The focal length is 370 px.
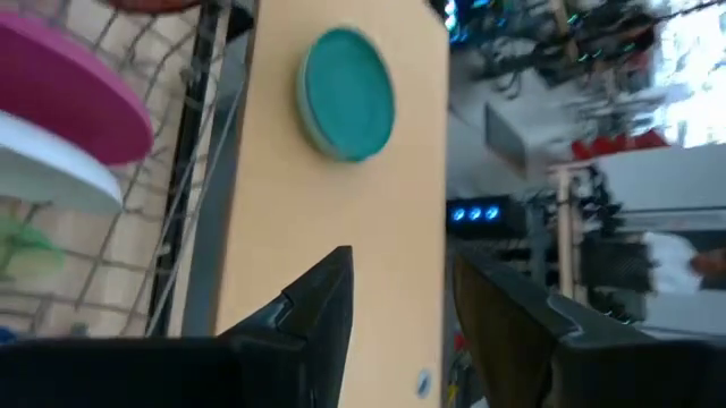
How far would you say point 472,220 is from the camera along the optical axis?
106.57 inches

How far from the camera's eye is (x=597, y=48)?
127.16 inches

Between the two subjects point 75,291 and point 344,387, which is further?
point 344,387

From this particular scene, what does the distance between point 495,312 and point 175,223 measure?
48.6 centimetres

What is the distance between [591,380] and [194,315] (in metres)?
0.53

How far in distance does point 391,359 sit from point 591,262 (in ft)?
7.67

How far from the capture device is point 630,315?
261.8 centimetres

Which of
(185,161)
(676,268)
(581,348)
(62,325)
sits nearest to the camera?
(581,348)

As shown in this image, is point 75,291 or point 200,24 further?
point 200,24

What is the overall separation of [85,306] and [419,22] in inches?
42.81

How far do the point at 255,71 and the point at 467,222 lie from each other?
236.6 centimetres

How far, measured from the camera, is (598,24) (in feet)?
9.98

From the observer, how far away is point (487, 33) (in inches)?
111.59

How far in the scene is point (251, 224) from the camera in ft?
1.90

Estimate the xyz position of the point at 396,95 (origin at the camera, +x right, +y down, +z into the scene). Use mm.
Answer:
(98, -285, 967)

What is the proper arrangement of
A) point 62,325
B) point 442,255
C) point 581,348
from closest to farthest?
point 581,348 → point 62,325 → point 442,255

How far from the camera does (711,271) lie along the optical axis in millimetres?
2505

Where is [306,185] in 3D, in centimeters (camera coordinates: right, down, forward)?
(-9.7, -3.4, 68.2)

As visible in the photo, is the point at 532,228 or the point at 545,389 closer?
the point at 545,389

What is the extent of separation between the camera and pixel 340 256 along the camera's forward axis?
94 mm

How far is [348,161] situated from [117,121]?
0.46 meters

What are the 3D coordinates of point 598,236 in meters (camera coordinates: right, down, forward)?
(1.785, 0.243, 2.717)

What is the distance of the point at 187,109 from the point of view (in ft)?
1.67
